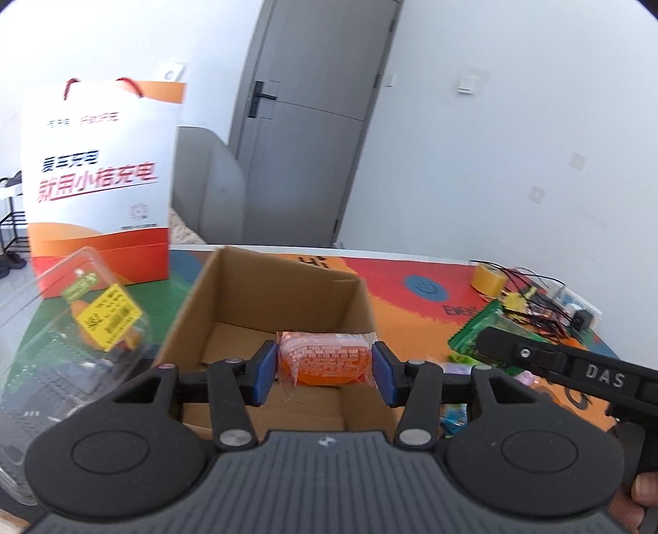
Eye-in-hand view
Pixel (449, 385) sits 90 millimetres from the camera.
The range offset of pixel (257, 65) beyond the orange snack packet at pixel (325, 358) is 1298 millimetres.
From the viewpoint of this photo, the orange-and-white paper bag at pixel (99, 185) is 268 millimetres away.
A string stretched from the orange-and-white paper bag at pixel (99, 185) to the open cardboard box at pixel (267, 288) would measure 234 millimetres.
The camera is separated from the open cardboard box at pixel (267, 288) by 318 millimetres.
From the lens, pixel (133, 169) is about 287 millimetres away.
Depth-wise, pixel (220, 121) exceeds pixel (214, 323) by 1227 millimetres.
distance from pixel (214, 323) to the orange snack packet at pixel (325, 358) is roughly 228 millimetres
